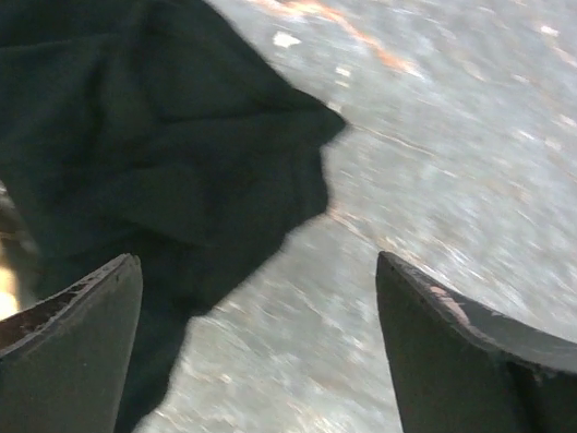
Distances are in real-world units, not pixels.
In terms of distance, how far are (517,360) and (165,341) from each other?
17.5 cm

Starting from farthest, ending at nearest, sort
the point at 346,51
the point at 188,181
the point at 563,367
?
the point at 346,51 > the point at 188,181 > the point at 563,367

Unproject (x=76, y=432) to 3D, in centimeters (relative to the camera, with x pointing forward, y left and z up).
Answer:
(9.6, 4.4, -4.5)

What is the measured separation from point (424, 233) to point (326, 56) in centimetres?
12.4

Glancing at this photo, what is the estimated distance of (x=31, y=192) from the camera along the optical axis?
18.1 cm

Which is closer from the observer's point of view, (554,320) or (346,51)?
(346,51)

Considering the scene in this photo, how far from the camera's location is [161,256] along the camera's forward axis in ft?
0.697

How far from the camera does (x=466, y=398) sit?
0.282 feet

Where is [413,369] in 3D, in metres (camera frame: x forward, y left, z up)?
(0.115, -0.030, -0.036)

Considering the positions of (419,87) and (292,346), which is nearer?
(292,346)

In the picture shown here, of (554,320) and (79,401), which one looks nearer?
(79,401)

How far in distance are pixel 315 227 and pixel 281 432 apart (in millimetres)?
116

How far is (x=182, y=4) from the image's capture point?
8.96 inches

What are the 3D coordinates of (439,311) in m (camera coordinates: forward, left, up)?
(0.099, -0.031, -0.019)

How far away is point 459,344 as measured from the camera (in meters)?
0.088

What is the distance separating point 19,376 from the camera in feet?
0.239

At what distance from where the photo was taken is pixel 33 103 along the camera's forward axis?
0.605 ft

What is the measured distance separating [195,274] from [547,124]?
0.887 feet

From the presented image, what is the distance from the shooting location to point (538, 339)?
0.084 meters

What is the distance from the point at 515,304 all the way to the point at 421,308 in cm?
26.4

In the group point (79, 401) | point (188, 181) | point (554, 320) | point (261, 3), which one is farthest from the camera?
point (554, 320)

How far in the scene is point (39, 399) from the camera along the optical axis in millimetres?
80

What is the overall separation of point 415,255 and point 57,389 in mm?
243
